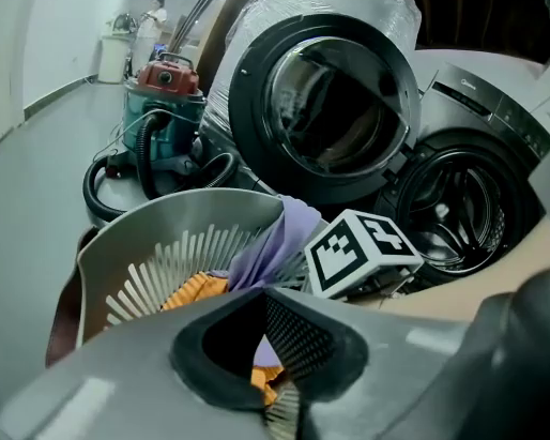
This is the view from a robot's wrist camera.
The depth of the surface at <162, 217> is 144 millimetres.
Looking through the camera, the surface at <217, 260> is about 275 millimetres away.
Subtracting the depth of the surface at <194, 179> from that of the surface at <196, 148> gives 117 millimetres.
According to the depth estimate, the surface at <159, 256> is 173 millimetres from the camera.
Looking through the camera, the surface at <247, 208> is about 235 millimetres away.
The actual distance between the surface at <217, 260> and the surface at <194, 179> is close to 451 millimetres.
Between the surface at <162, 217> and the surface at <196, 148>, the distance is 719 millimetres.
